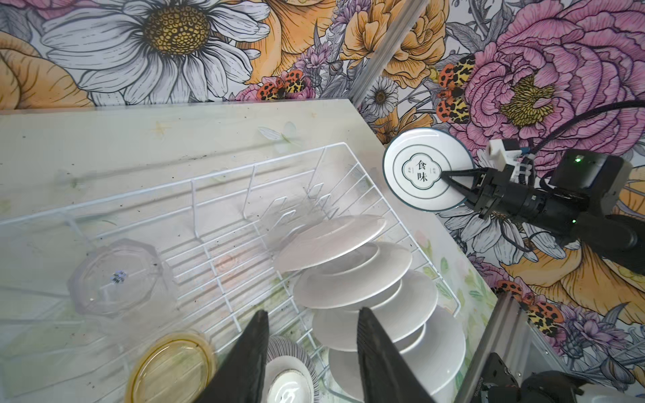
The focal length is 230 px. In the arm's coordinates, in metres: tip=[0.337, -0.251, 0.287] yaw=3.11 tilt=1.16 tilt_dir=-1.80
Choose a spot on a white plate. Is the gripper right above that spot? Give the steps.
White plate: at (404, 308)
Going straight down, the gripper lands at: (226, 362)
Gap right in the image ≈ 0.168 m
Gap up in the image ≈ 0.042 m
Image right, in the arm's axes = (cos(yaw), sin(yaw)) = (cos(3.11), sin(3.11)) = (-1.000, 0.032)
Image up, in the arm's axes = (-sin(yaw), cos(yaw)) = (-0.032, -1.000)
Move = gap right · image right + gap up · image up = 0.168 · (-1.000, 0.032) + 0.042 · (-0.032, -1.000) = (-0.169, -0.037) m
Goal = tip + move = (0.337, -0.251) + (-0.169, -0.037) = (0.168, -0.288) m
Distance to move = √((-0.169)² + (-0.037)²) = 0.173 m
Lined up (within 0.02 m)? 0.173 ≥ 0.02, so no
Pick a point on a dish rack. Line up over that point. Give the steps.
Dish rack: at (216, 221)
Going straight down, the gripper lands at: (226, 362)
Gap right in the image ≈ -0.057 m
Gap up in the image ≈ 0.179 m
Image right, in the arm's axes = (cos(yaw), sin(yaw)) = (cos(3.11), sin(3.11)) = (-1.000, 0.032)
Image up, in the arm's axes = (-sin(yaw), cos(yaw)) = (-0.032, -1.000)
Move = gap right · image right + gap up · image up = -0.057 · (-1.000, 0.032) + 0.179 · (-0.032, -1.000) = (0.051, -0.181) m
Goal = tip + move = (0.337, -0.251) + (0.051, -0.181) = (0.388, -0.432) m
Distance to move = √(0.051² + (-0.181)²) = 0.188 m
Lined up before moving (within 0.02 m)? 0.188 ≥ 0.02, so no
